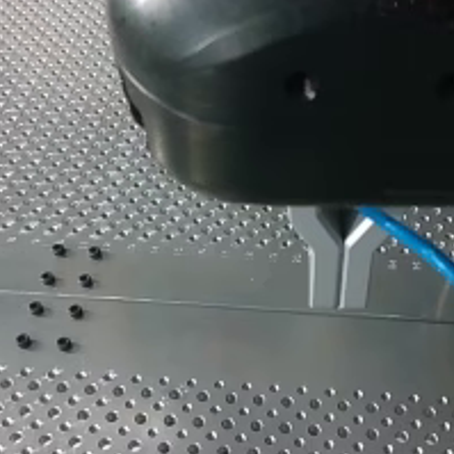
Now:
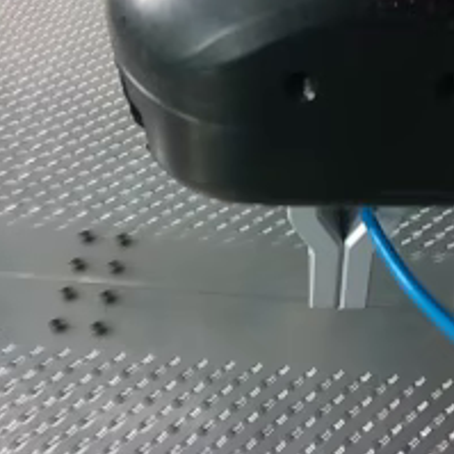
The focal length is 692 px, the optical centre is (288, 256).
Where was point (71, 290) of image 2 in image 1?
[41, 305]
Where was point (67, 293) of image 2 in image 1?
[36, 308]
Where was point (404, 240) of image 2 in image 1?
[383, 247]
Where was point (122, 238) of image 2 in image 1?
[94, 251]
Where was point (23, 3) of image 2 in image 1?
[10, 16]
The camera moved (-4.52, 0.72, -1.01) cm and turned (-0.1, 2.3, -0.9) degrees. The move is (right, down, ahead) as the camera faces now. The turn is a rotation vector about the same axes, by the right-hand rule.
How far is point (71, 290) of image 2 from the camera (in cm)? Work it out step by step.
Same point in image 1: (41, 305)
Lens distortion: small
Corrected for the turn = (41, 305) rotated by (0.1, -2.3, 0.9) degrees = (8, 300)
Shift in x = 8 − 71 = -63 px
Pixels from centre = 8 − 288 = -280 px
Depth = (focal length × move right − pixels from centre × move ahead) ÷ shift = (692 × (-4.52) − (-280) × (-1.01)) ÷ (-63) = (-3127.84 − 282.8) ÷ (-63) = -3410.64 ÷ (-63) = 54.1 cm
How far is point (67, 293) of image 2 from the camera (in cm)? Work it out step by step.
Same point in image 1: (36, 308)
Lens distortion: small
Corrected for the turn = (36, 308) rotated by (0.1, -2.3, 0.9) degrees = (3, 303)
Shift in x = 3 − 67 = -64 px
Pixels from centre = 3 − 288 = -285 px
Depth = (focal length × move right − pixels from centre × move ahead) ÷ shift = (692 × (-4.52) − (-285) × (-1.01)) ÷ (-64) = (-3127.84 − 287.85) ÷ (-64) = -3415.69 ÷ (-64) = 53.4 cm
